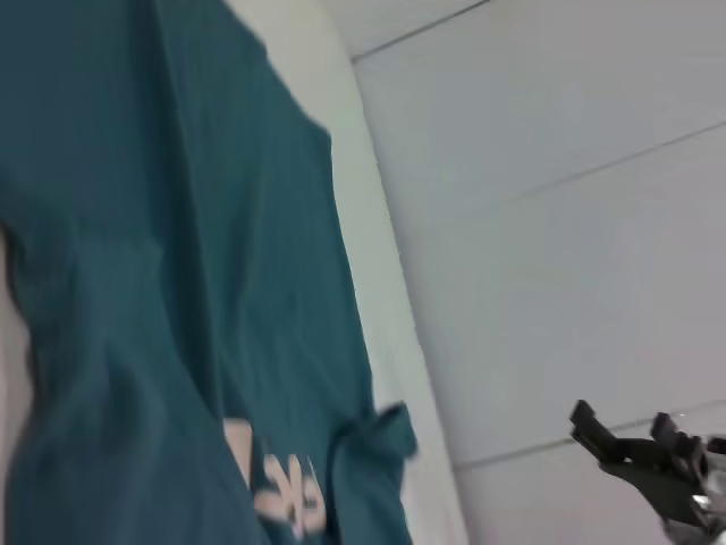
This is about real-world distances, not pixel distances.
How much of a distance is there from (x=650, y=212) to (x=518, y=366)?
11.54 inches

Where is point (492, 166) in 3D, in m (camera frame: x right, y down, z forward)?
(0.222, -0.180, 1.124)

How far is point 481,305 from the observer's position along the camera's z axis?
3.451 ft

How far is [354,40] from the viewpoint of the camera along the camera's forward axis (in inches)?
49.06

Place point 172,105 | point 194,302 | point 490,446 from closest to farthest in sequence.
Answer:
point 194,302 → point 172,105 → point 490,446

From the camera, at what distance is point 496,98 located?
3.816 feet

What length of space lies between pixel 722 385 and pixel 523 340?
10.16 inches

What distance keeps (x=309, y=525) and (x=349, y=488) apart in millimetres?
76

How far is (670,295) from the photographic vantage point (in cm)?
96.3

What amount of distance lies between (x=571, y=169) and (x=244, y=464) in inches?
33.19

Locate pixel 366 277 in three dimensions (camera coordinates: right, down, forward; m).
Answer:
(0.014, 0.001, 0.844)

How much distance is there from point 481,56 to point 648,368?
0.593 m

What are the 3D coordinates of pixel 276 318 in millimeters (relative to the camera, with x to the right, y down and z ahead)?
(-58, 31, 506)

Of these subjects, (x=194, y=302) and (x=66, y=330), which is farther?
(x=194, y=302)

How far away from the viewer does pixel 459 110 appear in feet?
3.869

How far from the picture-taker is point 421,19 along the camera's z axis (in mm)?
1235

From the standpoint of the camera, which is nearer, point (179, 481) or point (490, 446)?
point (179, 481)

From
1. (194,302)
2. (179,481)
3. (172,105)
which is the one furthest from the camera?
(172,105)

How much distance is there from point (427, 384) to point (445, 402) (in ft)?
0.192

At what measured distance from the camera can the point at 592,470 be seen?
923 millimetres

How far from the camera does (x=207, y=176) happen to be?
1.572 ft

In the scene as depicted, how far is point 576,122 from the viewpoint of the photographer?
1097mm

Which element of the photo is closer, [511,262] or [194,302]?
[194,302]
